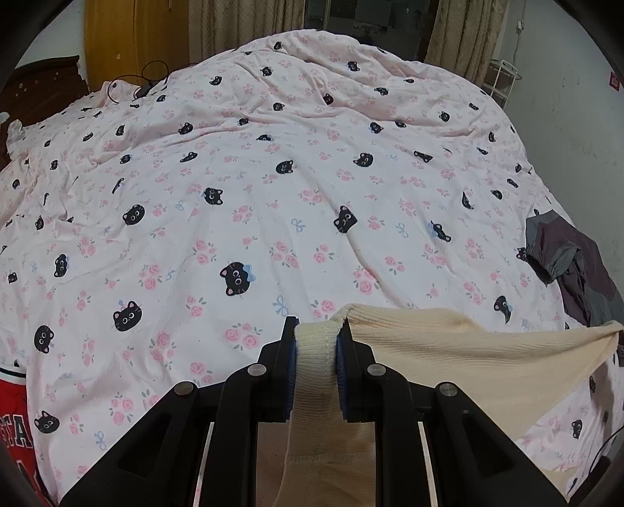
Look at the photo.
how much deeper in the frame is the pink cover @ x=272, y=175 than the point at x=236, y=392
23.7 centimeters.
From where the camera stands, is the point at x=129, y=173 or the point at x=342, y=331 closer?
The point at x=342, y=331.
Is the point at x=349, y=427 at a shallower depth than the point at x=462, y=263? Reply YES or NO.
YES.
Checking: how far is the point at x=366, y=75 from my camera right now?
43.2 centimeters.
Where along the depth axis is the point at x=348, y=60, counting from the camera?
41.9 centimeters.
